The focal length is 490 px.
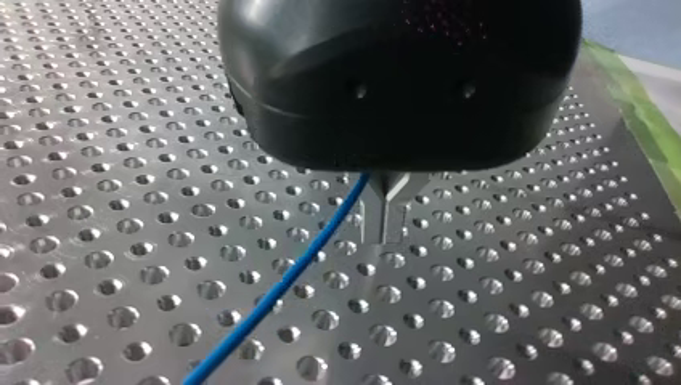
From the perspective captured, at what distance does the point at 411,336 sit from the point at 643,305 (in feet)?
0.350

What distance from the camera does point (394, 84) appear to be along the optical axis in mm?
78

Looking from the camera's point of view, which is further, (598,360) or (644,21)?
(644,21)

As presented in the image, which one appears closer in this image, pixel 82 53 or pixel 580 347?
pixel 580 347

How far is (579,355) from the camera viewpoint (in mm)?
172

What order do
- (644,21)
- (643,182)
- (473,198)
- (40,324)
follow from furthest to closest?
1. (644,21)
2. (643,182)
3. (473,198)
4. (40,324)

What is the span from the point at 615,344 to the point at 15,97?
0.962 feet

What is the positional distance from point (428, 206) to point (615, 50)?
1.853ft

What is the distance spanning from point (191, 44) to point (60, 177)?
18.0 centimetres

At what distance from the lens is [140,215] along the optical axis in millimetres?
190

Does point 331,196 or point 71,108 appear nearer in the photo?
point 331,196

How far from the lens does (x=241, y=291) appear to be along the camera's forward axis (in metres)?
0.168

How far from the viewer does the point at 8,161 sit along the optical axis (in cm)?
20.3

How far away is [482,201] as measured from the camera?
9.74 inches

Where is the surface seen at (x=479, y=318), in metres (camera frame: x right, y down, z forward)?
(0.049, 0.040, 0.178)

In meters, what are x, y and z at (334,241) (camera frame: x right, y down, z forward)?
(-0.005, 0.014, 0.199)

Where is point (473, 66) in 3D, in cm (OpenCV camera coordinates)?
(2.0, -2.2, 7.6)

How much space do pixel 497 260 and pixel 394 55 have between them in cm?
15.3

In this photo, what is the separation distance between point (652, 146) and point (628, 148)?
0.026 meters

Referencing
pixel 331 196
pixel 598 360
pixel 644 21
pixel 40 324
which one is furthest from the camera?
pixel 644 21

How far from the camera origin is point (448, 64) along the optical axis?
0.248 ft

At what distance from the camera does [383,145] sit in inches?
3.39

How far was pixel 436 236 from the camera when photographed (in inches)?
8.45
